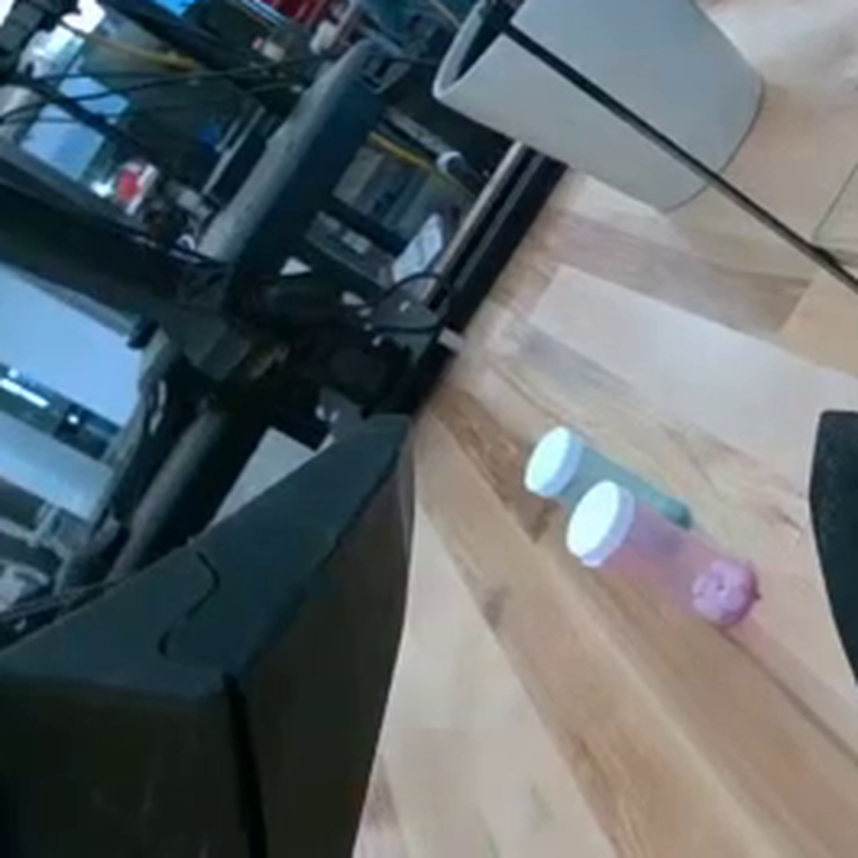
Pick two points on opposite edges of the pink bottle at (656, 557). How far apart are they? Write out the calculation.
Physical span ≈ 6.9 cm
Endpoints: (574, 508), (747, 611)
Span in the image = √((747 − 574)² + (611 − 508)²) = 201 px
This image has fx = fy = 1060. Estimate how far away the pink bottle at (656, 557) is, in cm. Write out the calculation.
Distance from the camera = focal length × physical span / span in the image = 1060 × 6.9 / 201 = 36.4 cm
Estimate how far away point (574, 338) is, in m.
0.602
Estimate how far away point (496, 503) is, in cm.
56.9
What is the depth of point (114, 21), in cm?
174.7
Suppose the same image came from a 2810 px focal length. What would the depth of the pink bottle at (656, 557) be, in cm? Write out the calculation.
Distance from the camera = focal length × physical span / span in the image = 2810 × 6.9 / 201 = 96.5 cm
